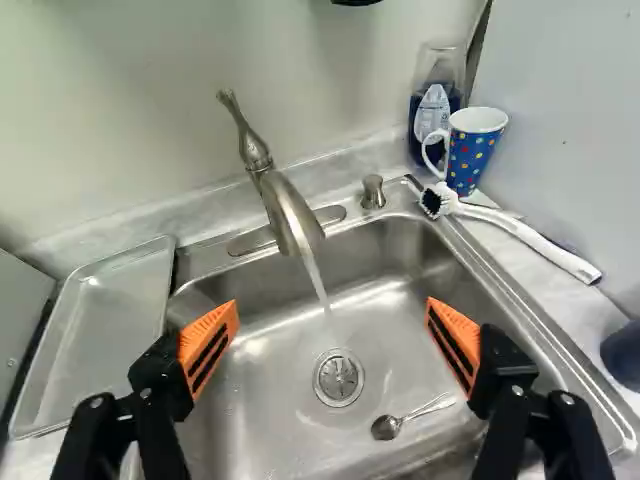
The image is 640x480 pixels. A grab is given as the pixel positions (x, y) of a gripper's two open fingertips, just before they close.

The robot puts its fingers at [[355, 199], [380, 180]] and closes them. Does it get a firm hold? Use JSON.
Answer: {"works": true}

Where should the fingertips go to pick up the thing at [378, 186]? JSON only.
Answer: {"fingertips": [[357, 193], [387, 192]]}

